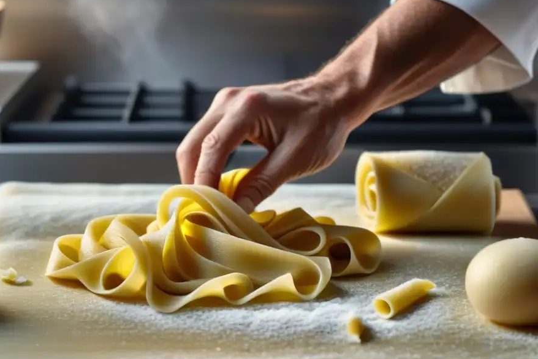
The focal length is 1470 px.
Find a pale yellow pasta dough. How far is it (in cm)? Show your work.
Position in the image: (211, 253)
Edge pixels: (50, 255), (379, 248)
Apparent span = √((379 - 50)² + (255 - 248)²) = 329 px
True span ≈ 24.0 cm
Distance = focal length · true span / apparent span = 1470 · 24.0 / 329 = 107.2 cm
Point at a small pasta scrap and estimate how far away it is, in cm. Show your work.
Position in the image: (401, 297)
Edge pixels: (375, 310), (432, 282)
Apparent span = √((432 - 375)² + (310 - 282)²) = 64 px
True span ≈ 4.5 cm
Distance = focal length · true span / apparent span = 1470 · 4.5 / 64 = 103.4 cm
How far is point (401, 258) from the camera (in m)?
1.131
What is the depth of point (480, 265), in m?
1.020
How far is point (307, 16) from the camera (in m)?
1.563
